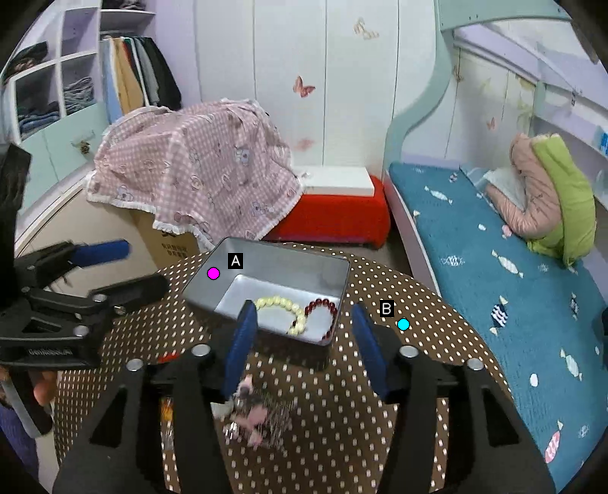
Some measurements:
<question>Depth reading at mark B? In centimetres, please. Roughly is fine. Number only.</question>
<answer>24</answer>
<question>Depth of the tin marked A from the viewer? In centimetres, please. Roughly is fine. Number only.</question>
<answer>25</answer>
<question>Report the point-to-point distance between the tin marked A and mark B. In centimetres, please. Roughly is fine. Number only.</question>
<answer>22</answer>
